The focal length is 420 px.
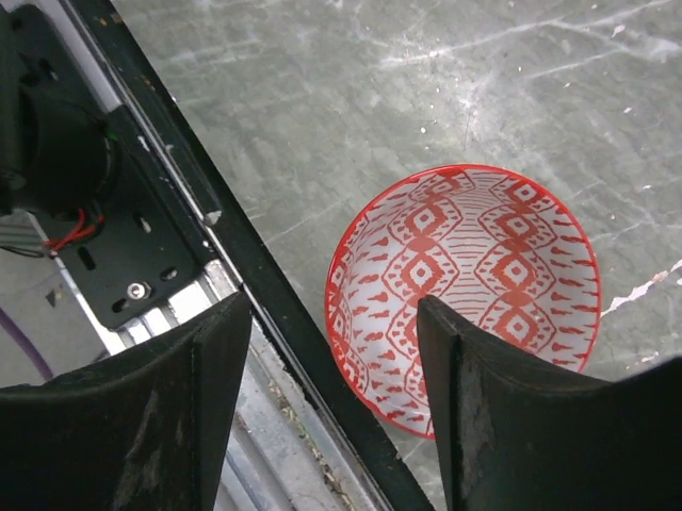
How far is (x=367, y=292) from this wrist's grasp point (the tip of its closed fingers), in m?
0.063

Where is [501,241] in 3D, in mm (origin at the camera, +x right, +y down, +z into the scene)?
(77, -6, 210)

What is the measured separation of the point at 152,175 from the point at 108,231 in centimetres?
4.3

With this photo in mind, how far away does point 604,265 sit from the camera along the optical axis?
0.245 m

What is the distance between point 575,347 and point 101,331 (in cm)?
26.3

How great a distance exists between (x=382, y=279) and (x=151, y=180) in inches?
6.06

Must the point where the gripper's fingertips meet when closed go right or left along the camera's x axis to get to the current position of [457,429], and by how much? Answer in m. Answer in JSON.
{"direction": "right", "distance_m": 0.029}

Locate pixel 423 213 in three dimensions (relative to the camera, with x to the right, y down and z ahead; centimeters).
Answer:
(3.6, -1.9, 20.5)

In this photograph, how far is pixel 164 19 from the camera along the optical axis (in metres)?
0.261

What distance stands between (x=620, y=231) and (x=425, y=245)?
124mm

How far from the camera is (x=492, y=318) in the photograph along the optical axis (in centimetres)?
22.0

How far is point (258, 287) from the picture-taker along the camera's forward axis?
26.8 centimetres

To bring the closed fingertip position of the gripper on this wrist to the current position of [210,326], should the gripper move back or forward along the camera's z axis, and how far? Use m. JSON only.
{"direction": "back", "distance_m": 0.040}

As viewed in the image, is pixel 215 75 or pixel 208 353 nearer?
pixel 208 353

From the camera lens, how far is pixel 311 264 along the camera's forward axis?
254 millimetres

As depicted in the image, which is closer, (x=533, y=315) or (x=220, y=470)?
(x=220, y=470)

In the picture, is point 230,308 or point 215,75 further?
point 215,75

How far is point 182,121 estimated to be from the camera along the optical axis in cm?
26.8

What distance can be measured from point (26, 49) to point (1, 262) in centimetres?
106.3

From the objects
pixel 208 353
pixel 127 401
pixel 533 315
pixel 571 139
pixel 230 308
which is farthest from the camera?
pixel 571 139

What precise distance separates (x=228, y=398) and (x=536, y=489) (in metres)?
0.088

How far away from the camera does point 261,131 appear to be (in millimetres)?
257

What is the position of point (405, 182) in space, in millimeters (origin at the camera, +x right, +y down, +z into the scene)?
(23, -28, 168)

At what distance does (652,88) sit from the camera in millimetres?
246

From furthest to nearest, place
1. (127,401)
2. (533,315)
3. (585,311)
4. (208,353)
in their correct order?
(533,315), (585,311), (208,353), (127,401)

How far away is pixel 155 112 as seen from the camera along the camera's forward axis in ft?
0.899

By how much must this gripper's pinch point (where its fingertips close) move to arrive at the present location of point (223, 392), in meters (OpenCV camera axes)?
(-0.033, 0.023, -0.031)
